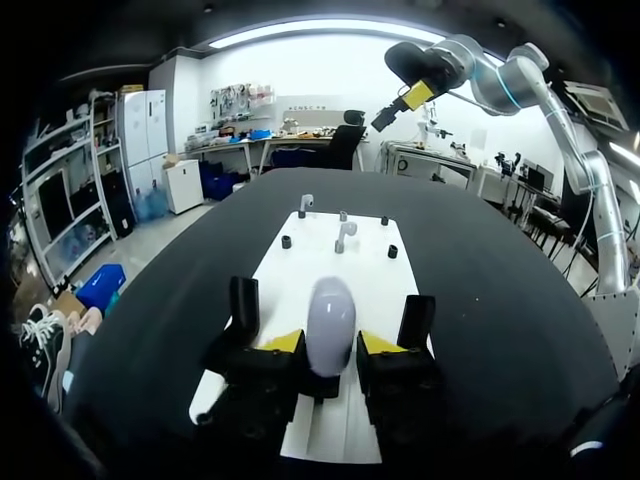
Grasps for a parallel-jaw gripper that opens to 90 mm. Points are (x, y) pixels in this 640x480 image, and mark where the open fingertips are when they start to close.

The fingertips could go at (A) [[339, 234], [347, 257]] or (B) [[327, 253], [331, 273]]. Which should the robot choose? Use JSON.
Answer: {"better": "A", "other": "misses"}

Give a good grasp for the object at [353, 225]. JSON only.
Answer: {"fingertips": [[319, 247], [370, 246]]}

